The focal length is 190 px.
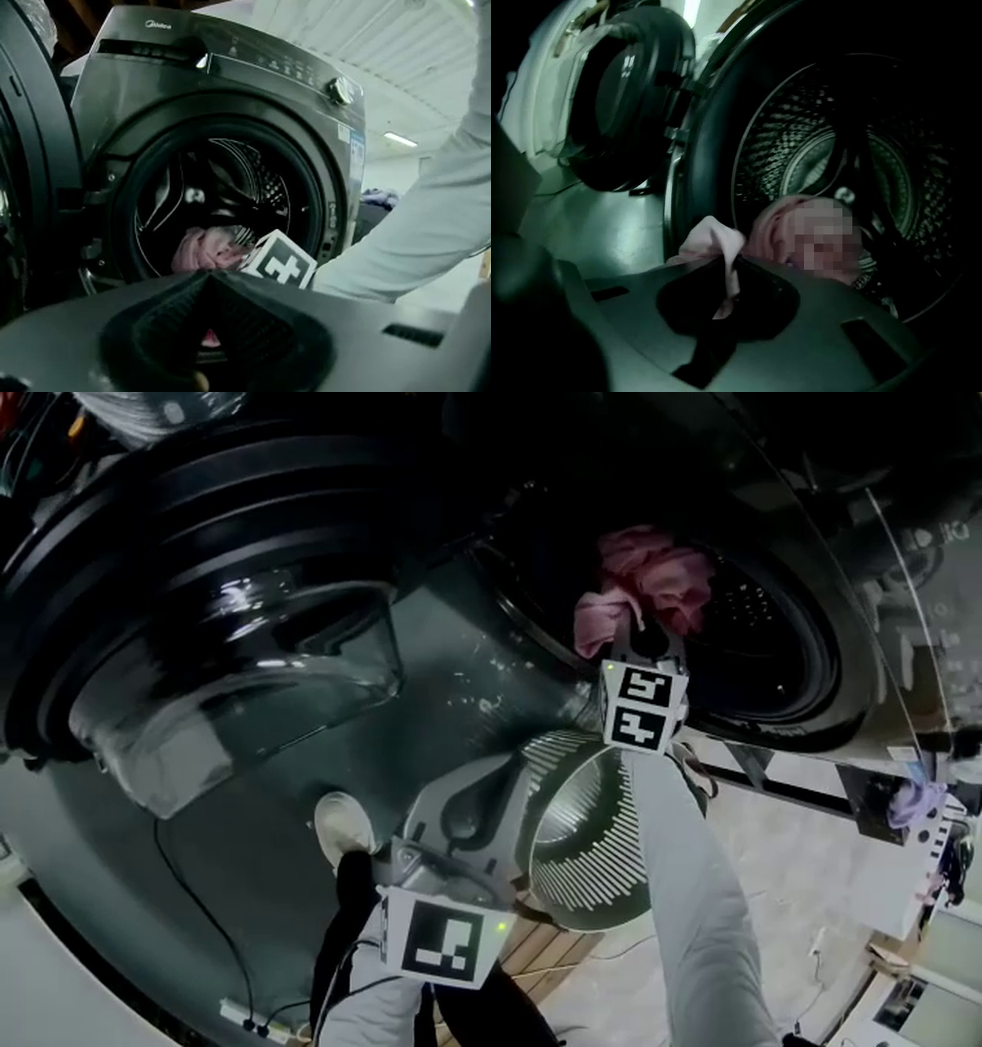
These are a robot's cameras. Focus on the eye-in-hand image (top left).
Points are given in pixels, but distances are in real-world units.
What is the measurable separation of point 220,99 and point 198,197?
501 mm

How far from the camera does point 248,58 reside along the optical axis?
0.937 feet

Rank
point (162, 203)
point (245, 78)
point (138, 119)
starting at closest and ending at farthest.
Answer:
point (138, 119) < point (245, 78) < point (162, 203)

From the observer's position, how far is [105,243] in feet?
0.810

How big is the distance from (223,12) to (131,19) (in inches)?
74.77

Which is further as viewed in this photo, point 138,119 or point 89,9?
point 89,9

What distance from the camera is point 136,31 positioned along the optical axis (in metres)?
0.222

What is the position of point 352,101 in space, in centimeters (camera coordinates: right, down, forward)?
(25.1, -20.6, 39.7)

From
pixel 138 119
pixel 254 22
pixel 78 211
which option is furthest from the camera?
pixel 254 22

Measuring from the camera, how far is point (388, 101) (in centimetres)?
301.6

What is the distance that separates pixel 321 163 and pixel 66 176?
0.404 metres

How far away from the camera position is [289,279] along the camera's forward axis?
20.4 centimetres

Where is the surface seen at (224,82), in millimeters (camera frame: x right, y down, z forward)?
(-28, -179, 275)

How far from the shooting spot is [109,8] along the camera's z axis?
0.849 m

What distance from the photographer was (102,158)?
0.228 m

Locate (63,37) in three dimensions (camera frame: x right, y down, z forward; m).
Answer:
(-1.403, -1.251, 0.833)

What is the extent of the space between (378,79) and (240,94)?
3.589 meters

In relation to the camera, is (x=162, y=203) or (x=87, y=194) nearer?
(x=87, y=194)

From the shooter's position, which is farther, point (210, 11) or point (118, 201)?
point (210, 11)

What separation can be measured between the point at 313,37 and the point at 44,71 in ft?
9.529

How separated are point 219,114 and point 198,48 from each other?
0.119 metres

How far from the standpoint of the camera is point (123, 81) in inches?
8.79

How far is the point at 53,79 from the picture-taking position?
4.51 inches
